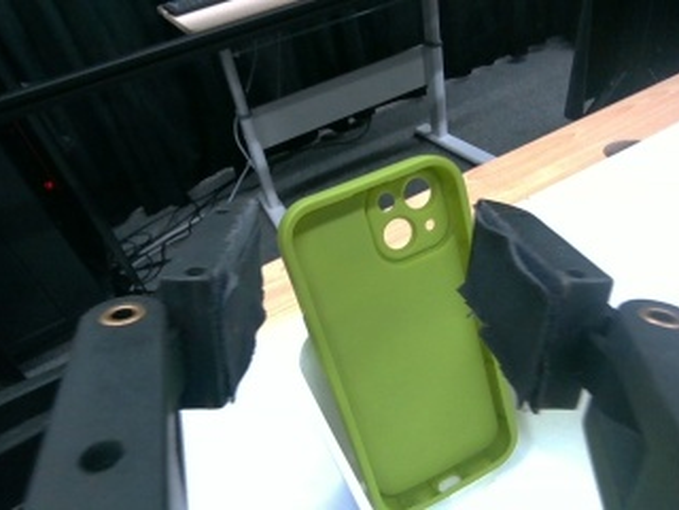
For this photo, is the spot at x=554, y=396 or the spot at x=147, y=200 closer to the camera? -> spot at x=554, y=396
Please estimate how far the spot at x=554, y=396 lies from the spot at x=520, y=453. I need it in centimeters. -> 16.9
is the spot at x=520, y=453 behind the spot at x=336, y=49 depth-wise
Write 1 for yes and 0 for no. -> 0
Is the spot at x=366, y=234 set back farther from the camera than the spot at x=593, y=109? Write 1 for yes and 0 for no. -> 0
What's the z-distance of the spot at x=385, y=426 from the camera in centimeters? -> 20.0
